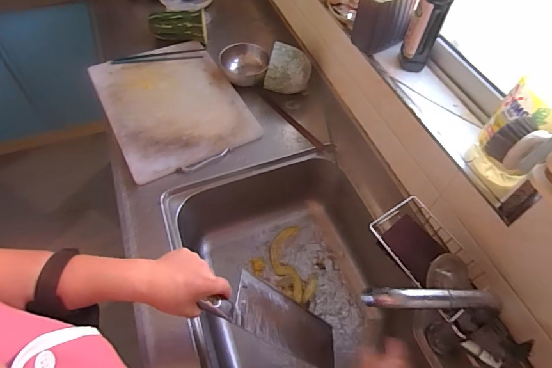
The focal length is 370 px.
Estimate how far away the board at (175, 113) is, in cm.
91.5
